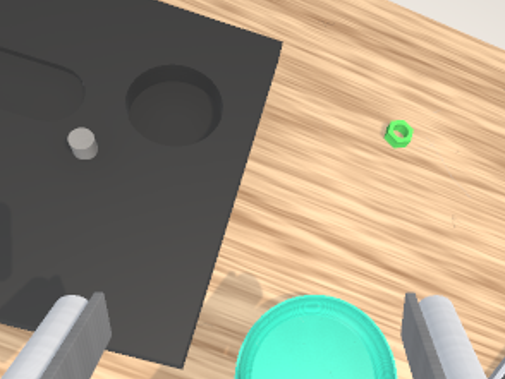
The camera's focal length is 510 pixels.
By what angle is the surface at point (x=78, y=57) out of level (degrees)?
0°
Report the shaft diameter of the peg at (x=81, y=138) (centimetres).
1 cm
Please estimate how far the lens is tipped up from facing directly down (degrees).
25°
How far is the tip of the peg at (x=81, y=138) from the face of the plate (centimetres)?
1 cm
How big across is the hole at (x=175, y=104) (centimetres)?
4 cm
